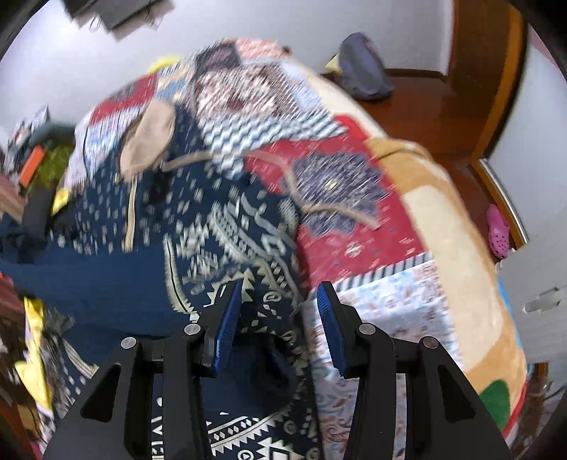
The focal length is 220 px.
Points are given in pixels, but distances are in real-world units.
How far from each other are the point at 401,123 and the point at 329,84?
0.782m

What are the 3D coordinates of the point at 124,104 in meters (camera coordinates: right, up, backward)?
(-0.468, 0.400, -0.461)

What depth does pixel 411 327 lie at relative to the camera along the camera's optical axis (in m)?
0.136

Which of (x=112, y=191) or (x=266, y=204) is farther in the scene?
(x=112, y=191)

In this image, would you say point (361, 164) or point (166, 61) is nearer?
point (361, 164)

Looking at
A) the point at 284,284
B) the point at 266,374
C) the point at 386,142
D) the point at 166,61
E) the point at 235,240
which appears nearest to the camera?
the point at 266,374

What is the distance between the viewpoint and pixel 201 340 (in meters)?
0.071

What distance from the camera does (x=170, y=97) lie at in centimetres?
44.3

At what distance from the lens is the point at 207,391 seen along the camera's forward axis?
0.413 feet

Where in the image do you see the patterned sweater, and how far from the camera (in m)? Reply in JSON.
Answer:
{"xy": [141, 241], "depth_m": 0.228}

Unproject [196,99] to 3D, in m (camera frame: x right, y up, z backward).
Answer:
(-0.172, 0.290, -0.384)

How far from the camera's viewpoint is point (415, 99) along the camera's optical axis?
1.006m

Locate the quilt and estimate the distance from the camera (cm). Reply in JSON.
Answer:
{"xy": [354, 197], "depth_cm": 20.5}

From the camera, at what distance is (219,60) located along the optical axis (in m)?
0.425

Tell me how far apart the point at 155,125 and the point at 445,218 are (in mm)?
425

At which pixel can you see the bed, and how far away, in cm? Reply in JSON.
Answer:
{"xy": [457, 230], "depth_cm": 16.5}

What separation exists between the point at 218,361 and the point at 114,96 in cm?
83.0

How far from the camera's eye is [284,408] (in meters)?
0.118

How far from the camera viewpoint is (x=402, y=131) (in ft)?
2.922

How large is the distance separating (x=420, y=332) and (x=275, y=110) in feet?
1.323
